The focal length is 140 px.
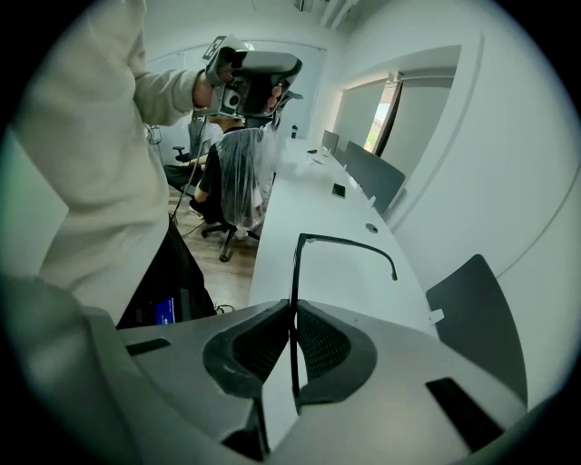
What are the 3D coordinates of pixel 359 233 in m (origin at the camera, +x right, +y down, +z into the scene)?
(0.278, -0.001, 0.539)

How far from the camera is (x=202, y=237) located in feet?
4.372

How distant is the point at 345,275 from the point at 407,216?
19.78 inches

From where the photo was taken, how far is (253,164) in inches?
26.65

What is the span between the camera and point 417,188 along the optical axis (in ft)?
1.624

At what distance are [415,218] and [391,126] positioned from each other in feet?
3.024

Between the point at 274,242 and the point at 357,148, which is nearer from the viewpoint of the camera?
the point at 274,242

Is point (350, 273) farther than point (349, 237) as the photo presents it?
No

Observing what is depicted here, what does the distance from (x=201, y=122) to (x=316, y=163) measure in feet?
5.331

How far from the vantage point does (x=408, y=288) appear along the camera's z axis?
14.96 inches

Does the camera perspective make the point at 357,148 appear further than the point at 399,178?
Yes

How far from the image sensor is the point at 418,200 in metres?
0.499

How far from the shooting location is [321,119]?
77.41 inches

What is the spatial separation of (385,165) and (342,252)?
567 mm

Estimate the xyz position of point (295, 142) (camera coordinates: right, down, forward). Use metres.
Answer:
(0.045, -1.364, 1.805)

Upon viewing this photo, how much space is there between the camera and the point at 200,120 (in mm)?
1261

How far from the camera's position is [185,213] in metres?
1.536
